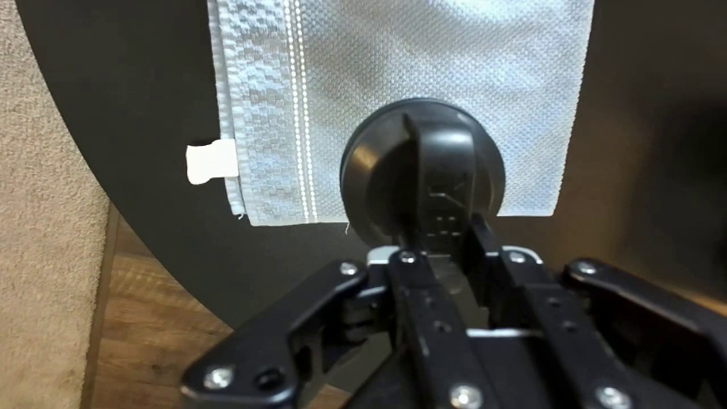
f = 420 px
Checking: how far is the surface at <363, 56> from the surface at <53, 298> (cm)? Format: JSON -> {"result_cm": 129.4}
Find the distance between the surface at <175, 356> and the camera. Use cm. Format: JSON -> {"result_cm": 127.8}
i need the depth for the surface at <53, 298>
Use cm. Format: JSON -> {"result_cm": 120.2}
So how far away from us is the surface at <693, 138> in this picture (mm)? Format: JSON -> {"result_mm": 433}
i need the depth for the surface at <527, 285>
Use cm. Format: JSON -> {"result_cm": 10.8}
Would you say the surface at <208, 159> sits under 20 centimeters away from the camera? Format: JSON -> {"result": false}
